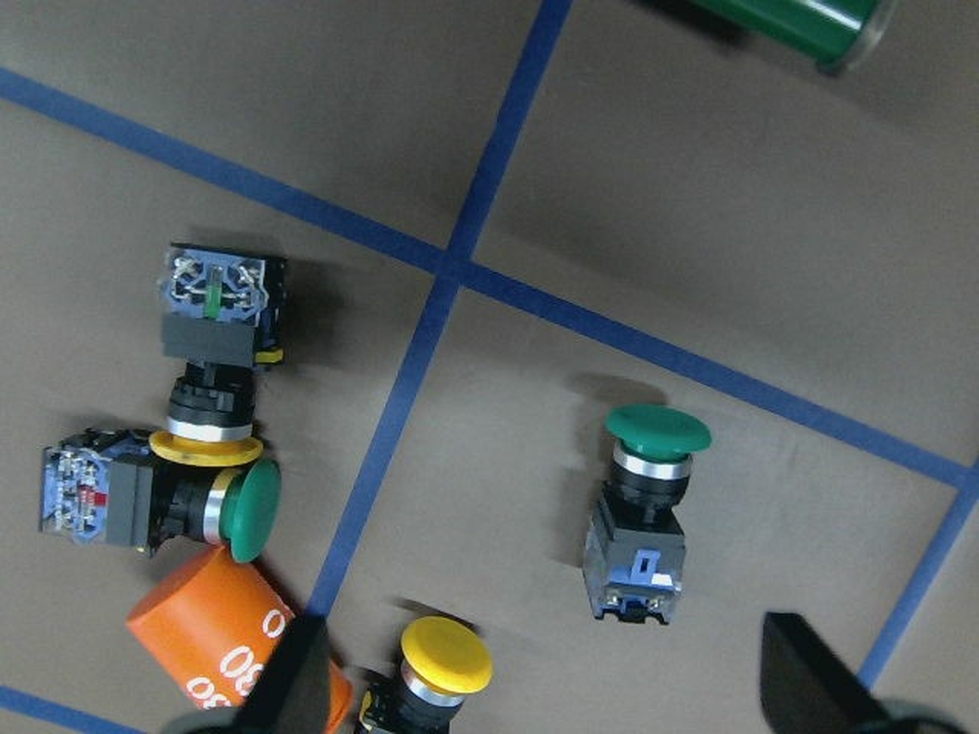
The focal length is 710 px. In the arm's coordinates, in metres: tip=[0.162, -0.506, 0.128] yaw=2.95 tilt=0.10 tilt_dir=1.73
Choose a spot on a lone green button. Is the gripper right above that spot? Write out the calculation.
Lone green button: at (644, 506)
Spot straight below the gripper: (513, 448)
Error right in the picture ~ 0.046 m
Error up in the picture ~ -0.012 m
Picture right, in the arm's axes = (cos(yaw), sin(yaw)) = (cos(2.95), sin(2.95)) = (-0.982, 0.190)
Picture up, in the arm's axes = (-sin(yaw), cos(yaw)) = (-0.190, -0.982)
Move = error right * picture right + error up * picture up = 0.046 * (-0.982, 0.190) + (-0.012) * (-0.190, -0.982) = (-0.043, 0.021) m
Target = tip + move = (0.162, -0.506) + (-0.043, 0.021) = (0.119, -0.485) m
Length of the move = sqrt((-0.043)**2 + 0.021**2) = 0.048 m
Lined up (within 0.02 m)? 0.048 >= 0.02, so no
